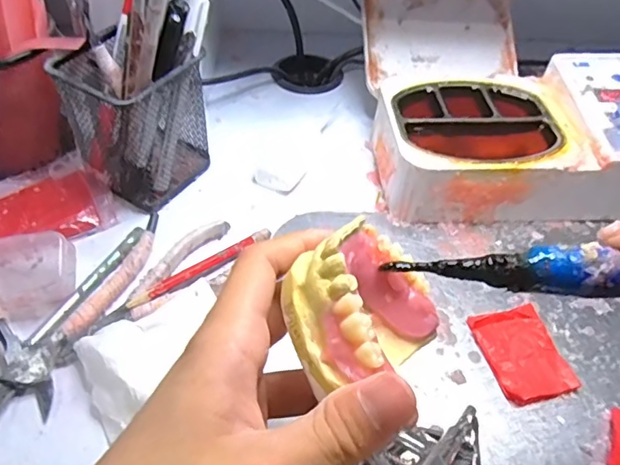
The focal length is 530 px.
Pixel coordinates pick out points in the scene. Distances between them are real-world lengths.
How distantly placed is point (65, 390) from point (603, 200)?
0.36 meters

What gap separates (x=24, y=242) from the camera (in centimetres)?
30.3

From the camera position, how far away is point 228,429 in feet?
0.53

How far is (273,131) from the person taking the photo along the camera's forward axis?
44.8 cm

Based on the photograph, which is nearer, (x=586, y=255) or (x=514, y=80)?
(x=586, y=255)

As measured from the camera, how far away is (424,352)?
30.8 cm

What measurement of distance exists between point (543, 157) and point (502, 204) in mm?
39

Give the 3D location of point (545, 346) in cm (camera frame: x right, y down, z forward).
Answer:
(13.2, 6.4, 30.8)

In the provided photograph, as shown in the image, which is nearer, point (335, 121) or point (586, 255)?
point (586, 255)

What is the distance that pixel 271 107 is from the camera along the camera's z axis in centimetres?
47.2

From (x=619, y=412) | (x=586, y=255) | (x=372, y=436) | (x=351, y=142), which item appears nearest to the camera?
(x=372, y=436)

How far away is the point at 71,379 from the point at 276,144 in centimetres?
24.2

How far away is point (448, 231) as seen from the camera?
1.230 feet

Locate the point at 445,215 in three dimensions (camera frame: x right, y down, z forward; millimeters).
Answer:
(93, -12, 374)

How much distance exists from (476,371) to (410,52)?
27.6 cm

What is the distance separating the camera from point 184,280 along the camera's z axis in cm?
32.1

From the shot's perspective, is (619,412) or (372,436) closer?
(372,436)

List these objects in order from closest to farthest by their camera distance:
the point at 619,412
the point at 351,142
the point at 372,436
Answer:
the point at 372,436 → the point at 619,412 → the point at 351,142

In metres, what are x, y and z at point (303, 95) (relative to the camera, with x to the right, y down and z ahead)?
(-0.006, -0.126, 0.487)

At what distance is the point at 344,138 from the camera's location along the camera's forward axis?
444 mm

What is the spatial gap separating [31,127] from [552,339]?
1.242ft

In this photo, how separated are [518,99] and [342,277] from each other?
291 mm

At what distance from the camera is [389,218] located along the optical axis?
14.99 inches
